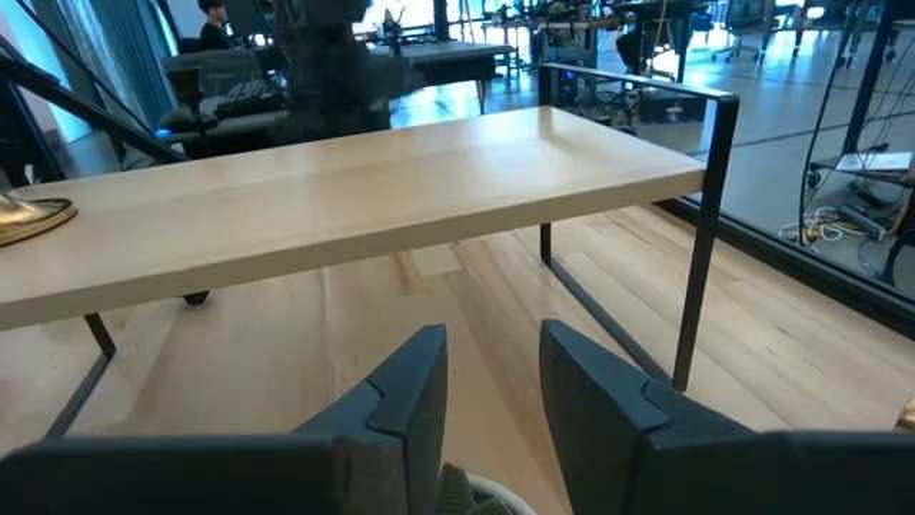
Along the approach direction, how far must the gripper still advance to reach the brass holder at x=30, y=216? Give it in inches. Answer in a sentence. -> In the gripper's forward direction, the gap from the tips to the brass holder at x=30, y=216 measures 5 inches.
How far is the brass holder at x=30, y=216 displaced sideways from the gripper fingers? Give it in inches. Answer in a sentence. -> The off-center distance of the brass holder at x=30, y=216 from the gripper centerline is 9 inches to the left.
